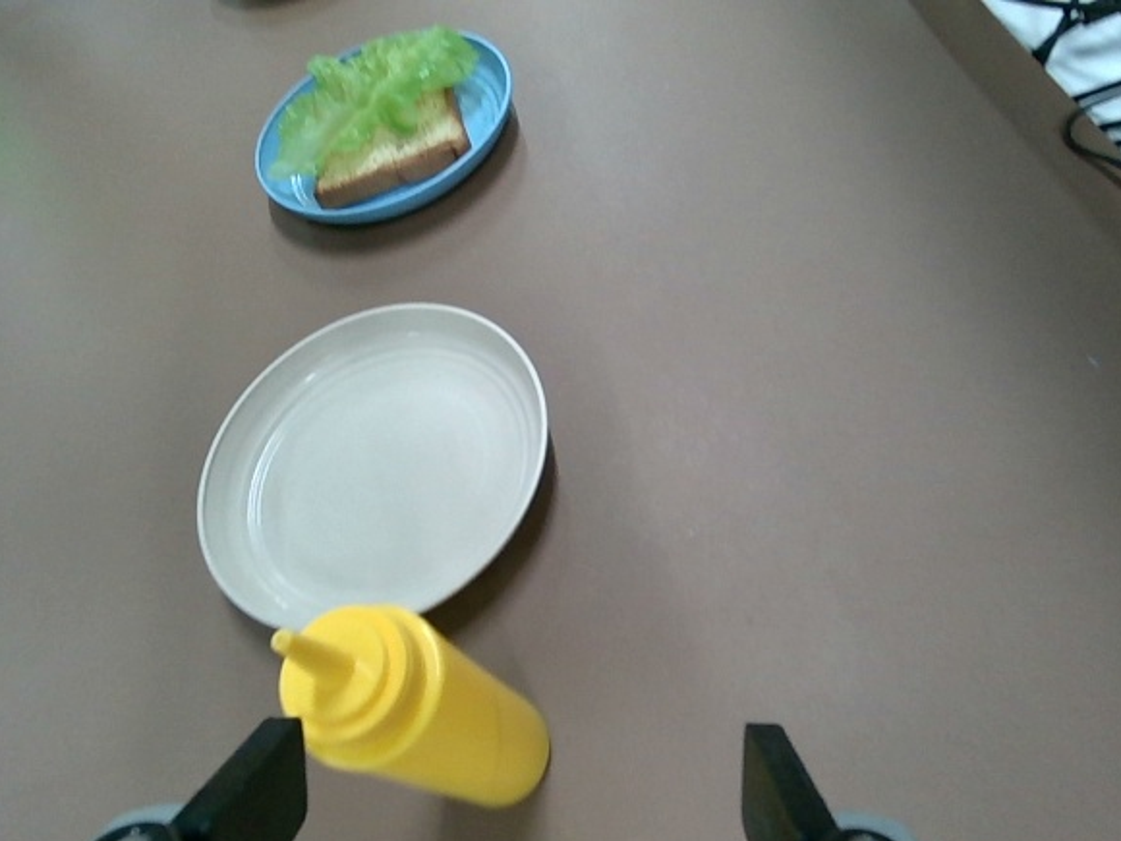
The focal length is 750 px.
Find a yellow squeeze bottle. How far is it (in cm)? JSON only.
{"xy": [385, 696], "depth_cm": 20.0}
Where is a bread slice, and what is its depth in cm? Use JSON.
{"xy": [393, 159], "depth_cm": 51.6}
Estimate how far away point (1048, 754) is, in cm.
28.5
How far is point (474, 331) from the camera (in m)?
0.42
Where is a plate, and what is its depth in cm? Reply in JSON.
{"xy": [372, 472], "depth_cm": 41.4}
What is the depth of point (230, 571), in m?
0.38
